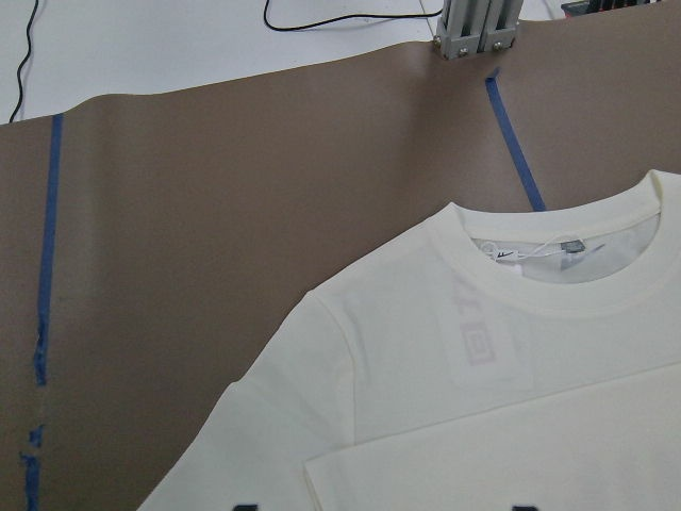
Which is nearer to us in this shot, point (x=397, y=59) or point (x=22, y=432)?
Point (x=22, y=432).

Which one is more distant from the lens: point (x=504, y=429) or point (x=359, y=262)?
Point (x=359, y=262).

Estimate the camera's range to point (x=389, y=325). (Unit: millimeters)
About 358 mm.

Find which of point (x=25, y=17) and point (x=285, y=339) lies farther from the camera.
Point (x=25, y=17).

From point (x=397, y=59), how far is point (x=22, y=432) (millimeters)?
About 433 mm.

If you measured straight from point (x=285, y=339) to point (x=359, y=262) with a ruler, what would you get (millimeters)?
About 81 mm.

